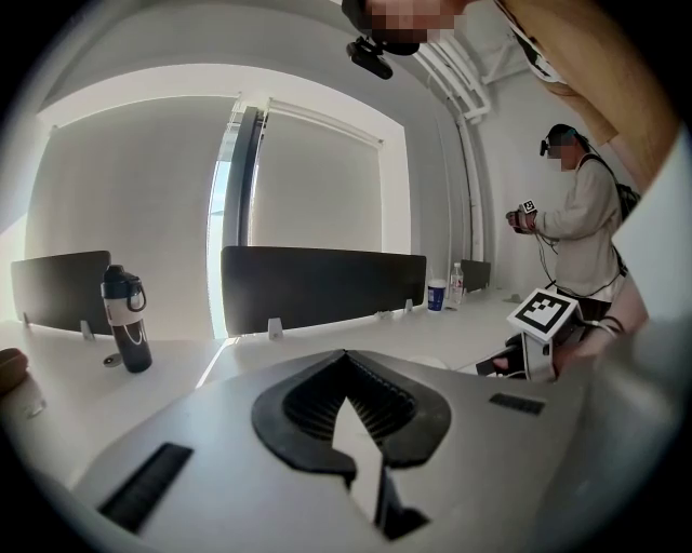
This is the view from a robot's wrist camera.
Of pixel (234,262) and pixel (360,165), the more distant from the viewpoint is pixel (360,165).
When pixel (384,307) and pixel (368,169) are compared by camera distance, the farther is pixel (368,169).
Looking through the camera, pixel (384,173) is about 35 in away.
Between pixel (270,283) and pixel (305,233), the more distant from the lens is pixel (305,233).
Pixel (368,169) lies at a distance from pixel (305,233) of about 22 in.
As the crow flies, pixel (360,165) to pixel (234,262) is 33 in.
